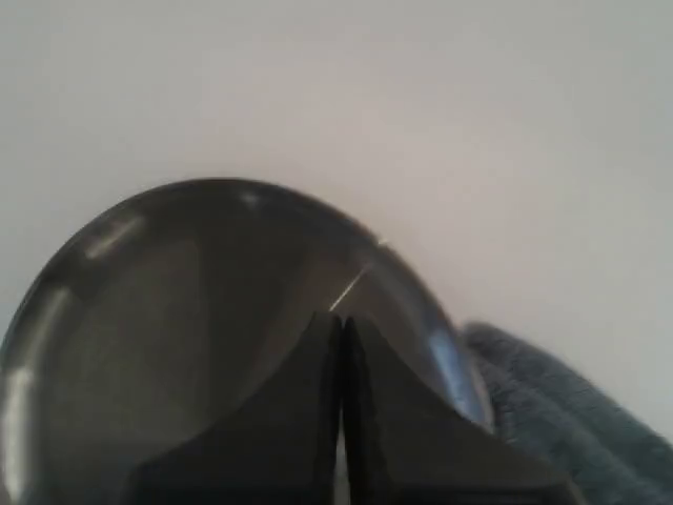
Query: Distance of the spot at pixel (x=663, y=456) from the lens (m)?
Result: 0.189 m
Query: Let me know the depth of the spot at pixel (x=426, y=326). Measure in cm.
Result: 22.3 cm
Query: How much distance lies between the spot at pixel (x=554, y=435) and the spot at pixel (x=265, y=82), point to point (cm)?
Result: 20.9 cm
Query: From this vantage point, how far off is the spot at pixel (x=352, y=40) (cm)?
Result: 26.1 cm
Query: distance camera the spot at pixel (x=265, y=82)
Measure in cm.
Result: 27.3 cm
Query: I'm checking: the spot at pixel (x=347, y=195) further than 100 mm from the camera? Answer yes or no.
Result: yes
